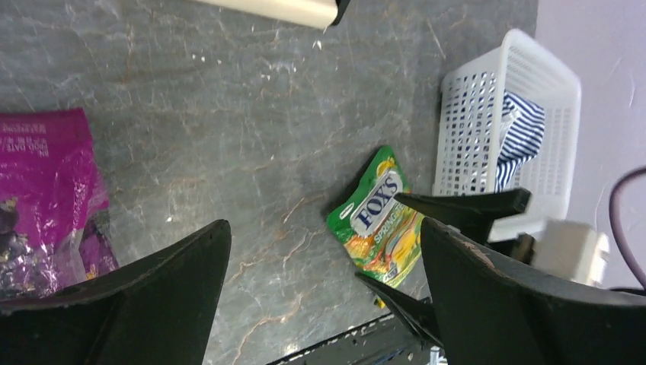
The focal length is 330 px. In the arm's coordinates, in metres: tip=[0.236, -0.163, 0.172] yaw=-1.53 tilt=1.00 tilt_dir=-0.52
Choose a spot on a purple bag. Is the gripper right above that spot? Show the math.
Purple bag: pixel (52, 186)
Where the gripper would land: (200, 193)
Gap right in the picture ≈ -0.094 m
Gap up in the picture ≈ 0.018 m
Picture right, in the arm's axes = (cos(yaw), sin(yaw)) = (cos(-1.53), sin(-1.53)) = (0.041, -0.999)
Picture up, in the arm's axes = (-sin(yaw), cos(yaw)) = (0.999, 0.041)
Move = gap right × picture right + gap up × picture up = -0.094 × (0.041, -0.999) + 0.018 × (0.999, 0.041) = (0.014, 0.095) m
Target = tip + move = (0.236, -0.163) + (0.014, 0.095) = (0.250, -0.068) m
Distance to move = √(0.014² + 0.095²) = 0.096 m
Lined up (within 0.02 m)? 0.096 ≥ 0.02, so no
